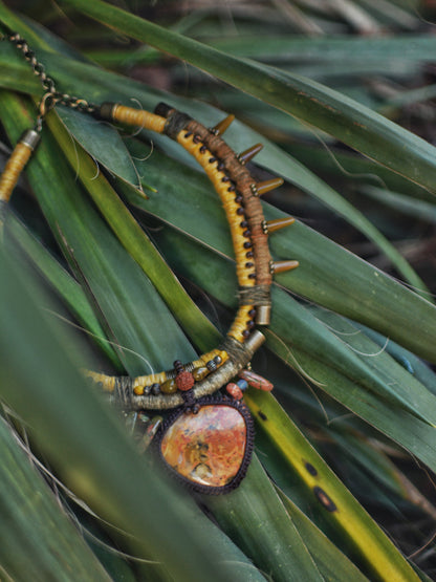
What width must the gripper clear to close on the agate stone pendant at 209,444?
Approx. 44 millimetres
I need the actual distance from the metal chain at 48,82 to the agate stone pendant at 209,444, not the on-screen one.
Approx. 186 millimetres
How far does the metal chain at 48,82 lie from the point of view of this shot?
Approx. 312 millimetres
